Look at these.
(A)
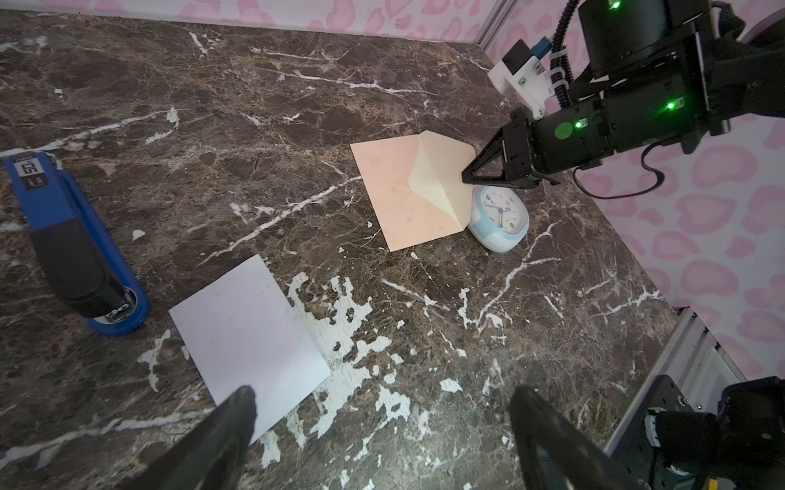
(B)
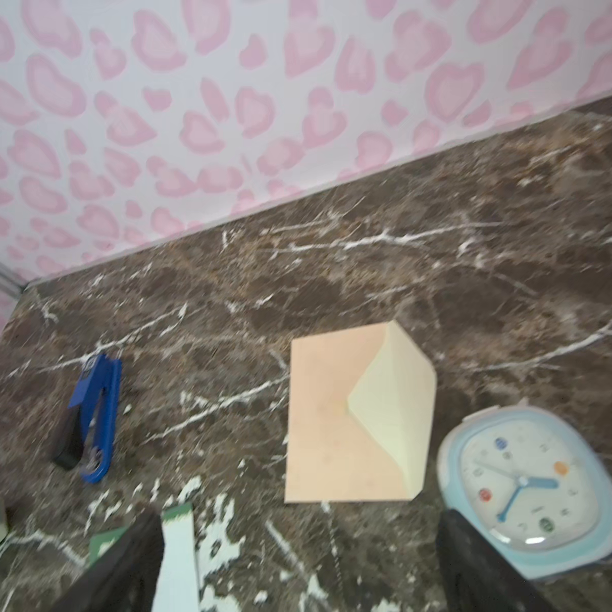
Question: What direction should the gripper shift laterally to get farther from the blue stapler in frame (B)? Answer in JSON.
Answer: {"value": "right"}

